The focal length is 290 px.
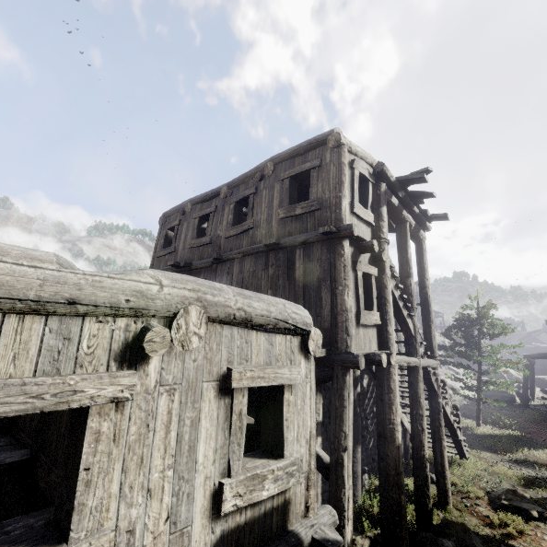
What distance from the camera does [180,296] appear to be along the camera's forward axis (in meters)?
2.85

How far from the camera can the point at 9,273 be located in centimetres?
192

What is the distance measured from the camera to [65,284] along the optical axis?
84.3 inches

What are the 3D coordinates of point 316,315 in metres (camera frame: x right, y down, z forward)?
(0.99, 0.97, 6.82)

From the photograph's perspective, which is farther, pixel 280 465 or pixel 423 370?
pixel 423 370

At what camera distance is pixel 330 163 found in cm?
762

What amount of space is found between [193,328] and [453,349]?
23044mm

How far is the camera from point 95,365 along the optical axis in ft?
7.47

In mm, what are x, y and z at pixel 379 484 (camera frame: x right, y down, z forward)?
(2543, 5048, 6970)

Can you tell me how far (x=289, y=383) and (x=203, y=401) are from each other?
1306 millimetres

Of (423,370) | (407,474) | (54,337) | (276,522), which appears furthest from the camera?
(407,474)

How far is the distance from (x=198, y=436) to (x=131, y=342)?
3.86 ft

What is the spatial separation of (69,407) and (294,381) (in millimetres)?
2625

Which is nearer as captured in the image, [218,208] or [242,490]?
[242,490]

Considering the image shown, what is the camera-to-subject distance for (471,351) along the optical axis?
828 inches

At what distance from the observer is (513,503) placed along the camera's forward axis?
33.0ft

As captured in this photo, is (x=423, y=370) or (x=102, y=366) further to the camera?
(x=423, y=370)

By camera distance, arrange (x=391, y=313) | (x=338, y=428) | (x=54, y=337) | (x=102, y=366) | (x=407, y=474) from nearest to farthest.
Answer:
(x=54, y=337), (x=102, y=366), (x=338, y=428), (x=391, y=313), (x=407, y=474)

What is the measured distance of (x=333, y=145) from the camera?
7.60 meters

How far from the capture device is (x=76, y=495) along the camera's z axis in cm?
203

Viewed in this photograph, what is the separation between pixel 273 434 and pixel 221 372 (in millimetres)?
1364

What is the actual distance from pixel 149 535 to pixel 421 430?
28.7ft

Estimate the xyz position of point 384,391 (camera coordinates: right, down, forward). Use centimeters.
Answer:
(281, 299, 744)
